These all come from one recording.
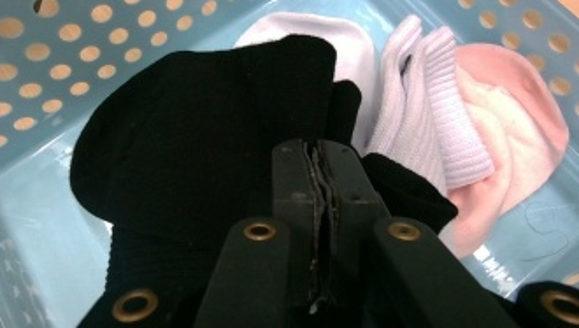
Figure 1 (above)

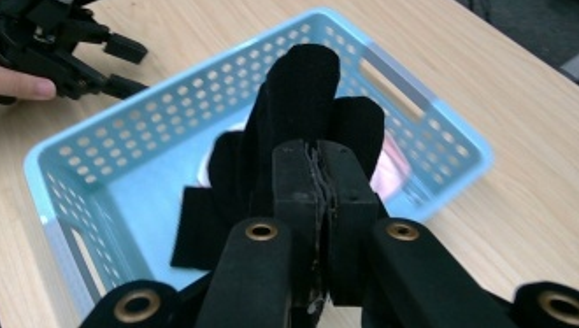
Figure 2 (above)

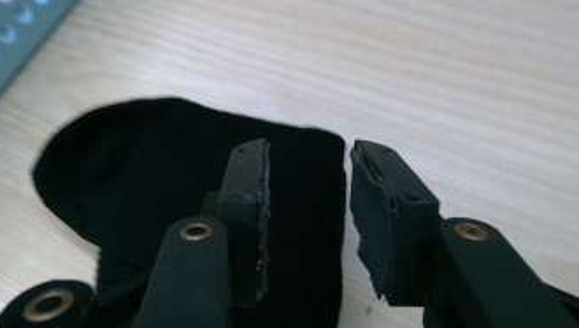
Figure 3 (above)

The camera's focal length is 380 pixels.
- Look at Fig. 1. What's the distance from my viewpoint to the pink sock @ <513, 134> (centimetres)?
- 17.4 centimeters
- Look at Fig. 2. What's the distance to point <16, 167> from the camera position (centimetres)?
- 36.3 centimeters
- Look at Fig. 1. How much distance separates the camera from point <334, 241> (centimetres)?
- 8.0 centimeters
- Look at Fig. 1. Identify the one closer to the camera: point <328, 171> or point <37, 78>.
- point <328, 171>
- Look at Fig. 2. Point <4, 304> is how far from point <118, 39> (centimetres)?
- 26.3 centimeters
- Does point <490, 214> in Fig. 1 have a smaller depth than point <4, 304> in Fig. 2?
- yes
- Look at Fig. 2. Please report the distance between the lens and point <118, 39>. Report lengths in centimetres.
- 38.7 centimeters
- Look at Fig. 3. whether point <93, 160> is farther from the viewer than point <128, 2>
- no
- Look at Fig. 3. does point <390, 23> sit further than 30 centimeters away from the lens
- no
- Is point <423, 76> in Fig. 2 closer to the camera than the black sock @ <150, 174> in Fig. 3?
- no
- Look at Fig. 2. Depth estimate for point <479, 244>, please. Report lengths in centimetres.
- 34.3 centimeters
